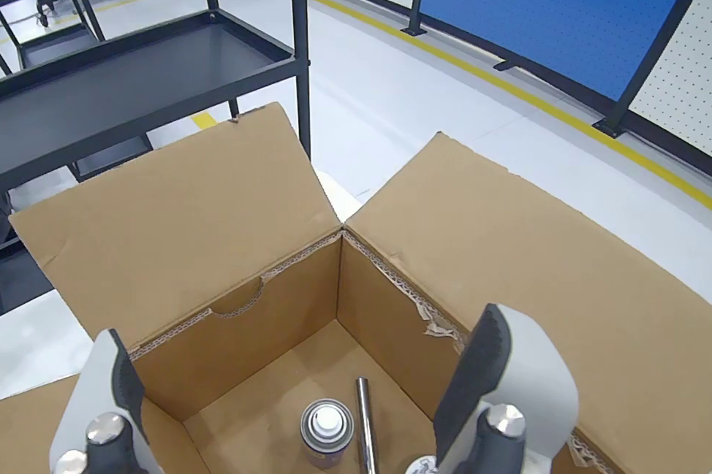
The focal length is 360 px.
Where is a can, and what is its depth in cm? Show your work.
Pixel: (323, 432)
Opposite edges: (304, 439), (354, 424)
Apparent size = √((354 − 304)² + (439 − 424)²) = 52 px
Actual size ≈ 4.3 cm
Depth = focal length × actual size / apparent size = 360 × 4.3 / 52 = 29.8 cm
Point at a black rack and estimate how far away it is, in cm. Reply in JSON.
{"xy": [148, 76], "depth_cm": 60.5}
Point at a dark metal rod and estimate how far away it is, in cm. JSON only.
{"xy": [367, 444], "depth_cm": 35.0}
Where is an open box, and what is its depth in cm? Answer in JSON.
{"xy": [264, 338], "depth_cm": 36.2}
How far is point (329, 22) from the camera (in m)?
2.424
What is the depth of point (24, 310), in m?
0.486
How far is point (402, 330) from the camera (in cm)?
32.4
